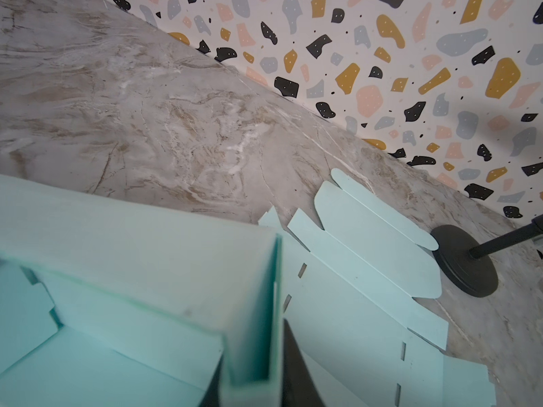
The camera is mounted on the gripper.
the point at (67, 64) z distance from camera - 12.9in
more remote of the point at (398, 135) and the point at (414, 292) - the point at (398, 135)
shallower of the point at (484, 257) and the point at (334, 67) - the point at (484, 257)
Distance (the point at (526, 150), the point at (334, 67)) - 16.1in
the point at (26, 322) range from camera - 5.3in
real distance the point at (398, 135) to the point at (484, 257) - 10.4in
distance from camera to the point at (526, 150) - 18.7in
